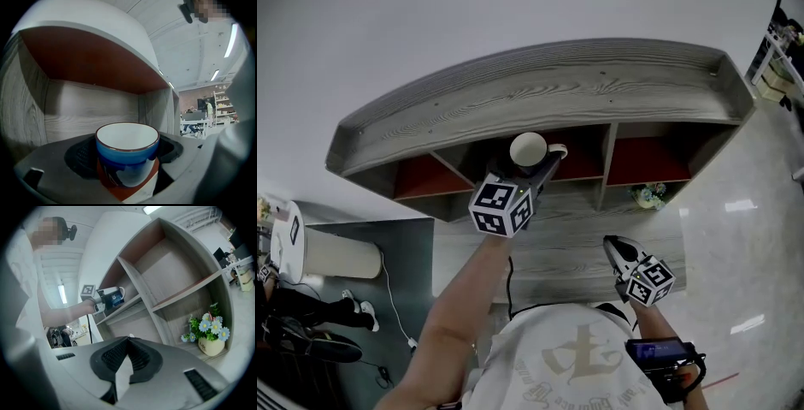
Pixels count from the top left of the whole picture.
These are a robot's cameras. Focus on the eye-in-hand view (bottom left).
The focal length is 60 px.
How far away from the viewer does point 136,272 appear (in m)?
0.28

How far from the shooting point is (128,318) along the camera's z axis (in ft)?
1.49

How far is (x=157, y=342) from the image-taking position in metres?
0.34

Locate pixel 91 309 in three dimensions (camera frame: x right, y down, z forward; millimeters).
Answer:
(-157, 14, 239)

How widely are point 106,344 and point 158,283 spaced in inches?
12.60

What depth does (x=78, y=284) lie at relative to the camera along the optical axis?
151.2 centimetres

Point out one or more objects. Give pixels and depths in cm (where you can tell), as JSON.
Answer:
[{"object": "cup", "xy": [115, 298], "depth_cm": 28.6}, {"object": "pot", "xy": [212, 348]}]

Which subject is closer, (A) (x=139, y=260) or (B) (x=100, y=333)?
(A) (x=139, y=260)

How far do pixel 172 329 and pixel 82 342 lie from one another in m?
1.74

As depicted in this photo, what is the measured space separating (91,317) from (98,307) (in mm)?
1098

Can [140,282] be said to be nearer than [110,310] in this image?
Yes

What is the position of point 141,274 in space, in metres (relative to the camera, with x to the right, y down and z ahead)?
(0.080, -0.184, 0.312)

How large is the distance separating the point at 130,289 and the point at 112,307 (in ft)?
0.54

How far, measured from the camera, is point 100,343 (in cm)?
7.0

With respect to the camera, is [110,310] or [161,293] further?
[110,310]

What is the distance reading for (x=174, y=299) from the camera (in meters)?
0.14

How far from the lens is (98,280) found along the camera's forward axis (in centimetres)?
64.3

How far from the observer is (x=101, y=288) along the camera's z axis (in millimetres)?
417
